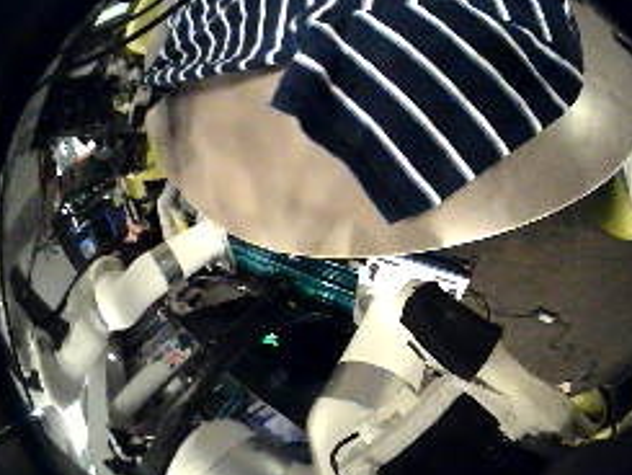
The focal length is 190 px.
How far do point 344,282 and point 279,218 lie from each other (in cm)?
16.4

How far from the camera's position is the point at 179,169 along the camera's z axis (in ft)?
1.114

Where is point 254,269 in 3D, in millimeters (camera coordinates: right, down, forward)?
(-150, 75, 461)

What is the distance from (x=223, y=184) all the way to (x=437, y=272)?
0.997 feet

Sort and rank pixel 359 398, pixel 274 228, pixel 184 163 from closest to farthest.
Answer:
pixel 359 398
pixel 274 228
pixel 184 163

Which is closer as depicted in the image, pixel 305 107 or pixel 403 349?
pixel 305 107

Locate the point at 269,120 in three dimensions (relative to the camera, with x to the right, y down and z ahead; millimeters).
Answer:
(-49, -116, 179)

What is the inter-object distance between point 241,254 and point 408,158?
434 millimetres

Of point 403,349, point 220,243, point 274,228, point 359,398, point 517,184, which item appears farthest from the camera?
point 220,243

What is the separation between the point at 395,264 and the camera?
22.0 centimetres

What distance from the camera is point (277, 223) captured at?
0.776 feet

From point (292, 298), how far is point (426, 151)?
0.371 metres

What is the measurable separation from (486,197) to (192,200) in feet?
1.452

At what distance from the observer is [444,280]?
0.186m

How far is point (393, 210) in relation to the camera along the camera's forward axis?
0.121m

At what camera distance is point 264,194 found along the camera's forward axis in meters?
0.228

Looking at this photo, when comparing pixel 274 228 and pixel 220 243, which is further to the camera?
pixel 220 243

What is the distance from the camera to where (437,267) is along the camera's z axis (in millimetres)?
191

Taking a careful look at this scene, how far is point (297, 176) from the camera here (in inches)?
7.45

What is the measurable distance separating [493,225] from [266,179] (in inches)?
8.64

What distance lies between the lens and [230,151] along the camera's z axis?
0.755 ft

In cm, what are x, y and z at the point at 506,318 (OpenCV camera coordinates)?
(106.7, 44.6, 70.8)

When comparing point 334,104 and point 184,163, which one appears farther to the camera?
point 184,163
